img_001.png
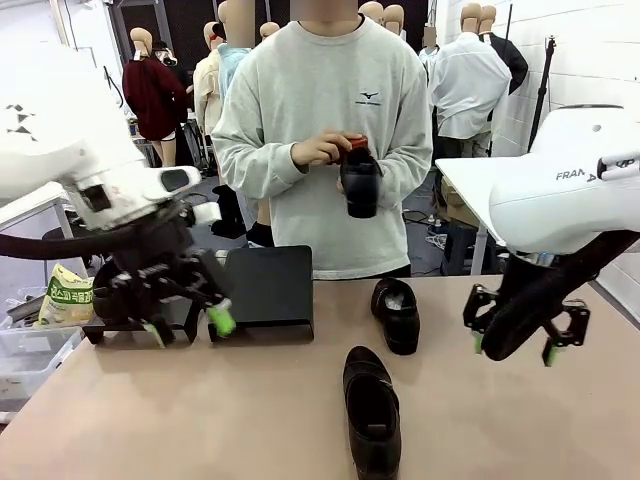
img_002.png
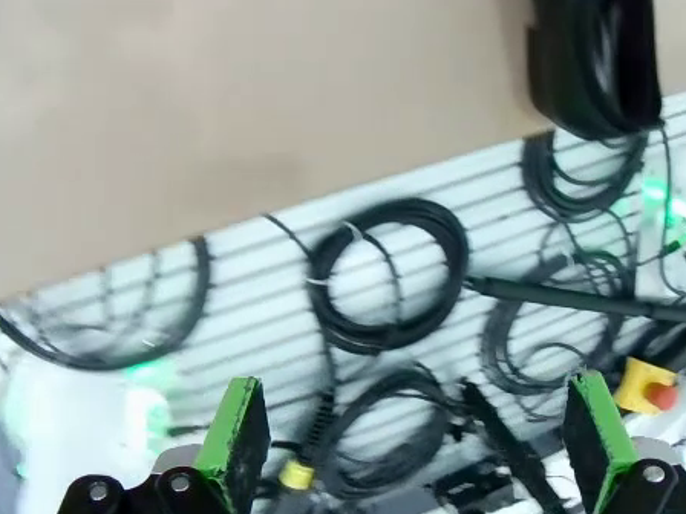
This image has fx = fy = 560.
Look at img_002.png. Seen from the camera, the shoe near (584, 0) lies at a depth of 266 mm.
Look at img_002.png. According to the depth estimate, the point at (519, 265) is 631 mm from the camera.
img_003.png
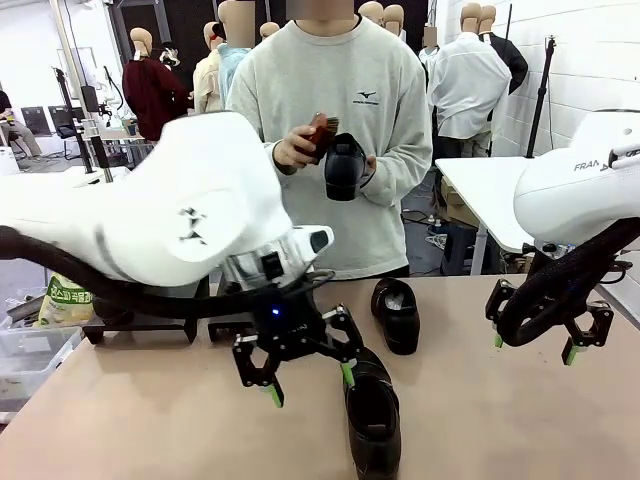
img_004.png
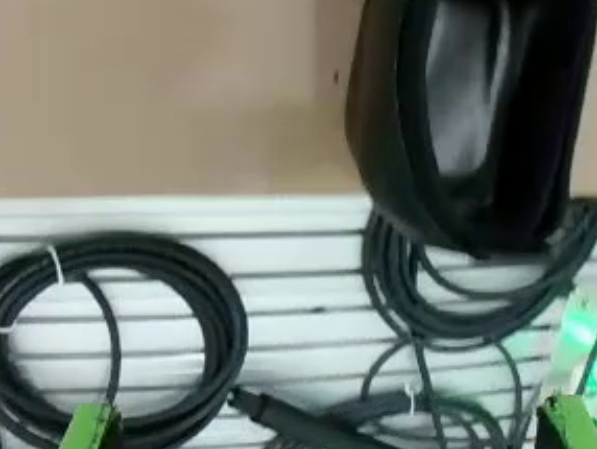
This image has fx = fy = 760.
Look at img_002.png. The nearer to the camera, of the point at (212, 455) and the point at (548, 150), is the point at (212, 455).
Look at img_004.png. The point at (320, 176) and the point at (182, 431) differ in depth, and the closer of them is the point at (320, 176).
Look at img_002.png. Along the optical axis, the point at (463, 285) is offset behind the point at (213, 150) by 257 mm.
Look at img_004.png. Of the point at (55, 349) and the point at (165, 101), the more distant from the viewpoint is the point at (55, 349).
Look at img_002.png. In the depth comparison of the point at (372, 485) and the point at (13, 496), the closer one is the point at (372, 485).
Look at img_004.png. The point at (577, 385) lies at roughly 583 mm from the camera.
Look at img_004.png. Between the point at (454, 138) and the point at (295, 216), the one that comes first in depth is the point at (454, 138).
